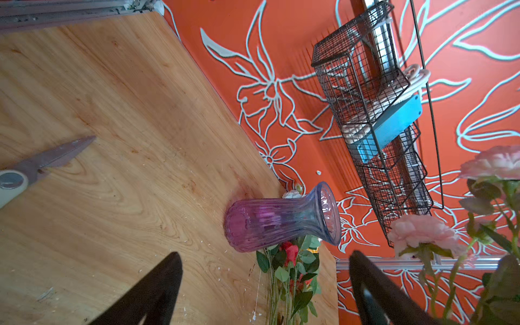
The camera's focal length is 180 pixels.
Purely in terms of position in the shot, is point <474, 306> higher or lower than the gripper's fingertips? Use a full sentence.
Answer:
Point <474, 306> is lower in the shot.
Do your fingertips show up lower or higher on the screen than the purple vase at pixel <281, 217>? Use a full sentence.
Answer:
In the camera image, the fingertips appear lower than the purple vase at pixel <281, 217>.
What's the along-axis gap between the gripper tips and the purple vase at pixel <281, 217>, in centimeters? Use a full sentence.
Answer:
In the gripper's forward direction, the gap from the tips to the purple vase at pixel <281, 217> measures 18.9 centimeters.
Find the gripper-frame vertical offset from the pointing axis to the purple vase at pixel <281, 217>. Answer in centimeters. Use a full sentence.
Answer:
The gripper's vertical error to the purple vase at pixel <281, 217>, expressed in its own frame, is 15.3 centimeters down.
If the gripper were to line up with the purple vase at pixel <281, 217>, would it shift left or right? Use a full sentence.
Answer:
From the hand's current position, the purple vase at pixel <281, 217> is to the right.
